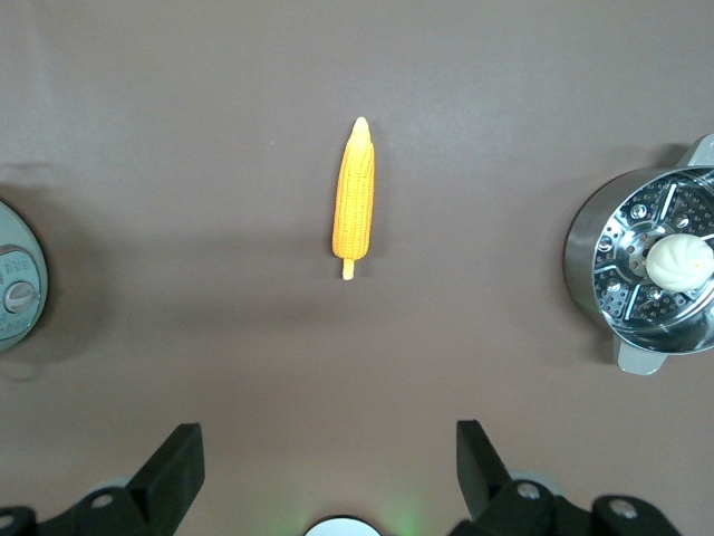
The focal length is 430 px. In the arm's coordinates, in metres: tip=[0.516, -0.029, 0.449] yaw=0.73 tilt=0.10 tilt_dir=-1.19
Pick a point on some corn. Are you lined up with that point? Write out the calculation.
Corn: pixel (350, 229)
Where the gripper would land: (359, 248)
Gap right in the picture ≈ -0.010 m
Gap up in the picture ≈ 0.026 m
Picture right, in the arm's axes = (cos(yaw), sin(yaw)) = (cos(0.73), sin(0.73)) = (0.745, 0.667)
Picture up, in the arm's axes = (-sin(yaw), cos(yaw)) = (-0.667, 0.745)
Move = gap right × picture right + gap up × picture up = -0.010 × (0.745, 0.667) + 0.026 × (-0.667, 0.745) = (-0.025, 0.013) m
Target = tip + move = (0.516, -0.029) + (-0.025, 0.013) = (0.491, -0.016) m
Length of the move = √((-0.025)² + 0.013²) = 0.028 m
Lined up (within 0.02 m)? 0.028 ≥ 0.02, so no
